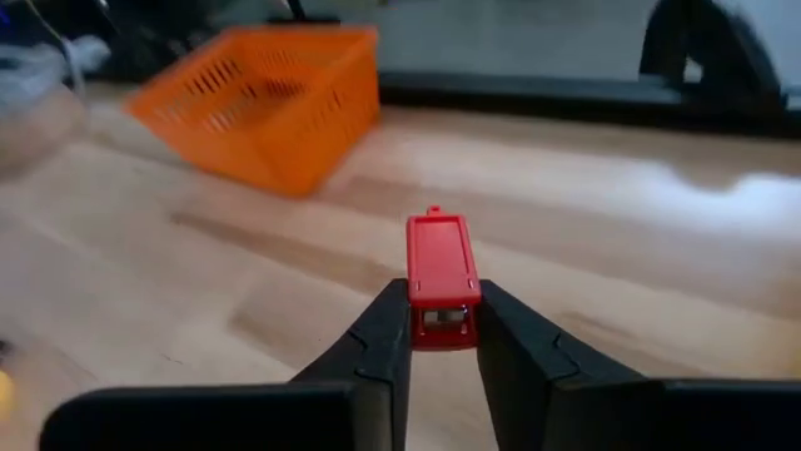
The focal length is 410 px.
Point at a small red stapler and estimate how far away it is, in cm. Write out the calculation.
Location: (442, 278)
Endpoints: (407, 281), (477, 274)
Apparent size = √((477 − 407)² + (281 − 274)²) = 70 px
Physical size ≈ 1.7 cm
Depth = focal length × physical size ÷ apparent size = 410 × 1.7 ÷ 70 = 10.0 cm
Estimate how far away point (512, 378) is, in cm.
7.4
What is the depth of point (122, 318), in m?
0.221
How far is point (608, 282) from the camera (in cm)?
16.5
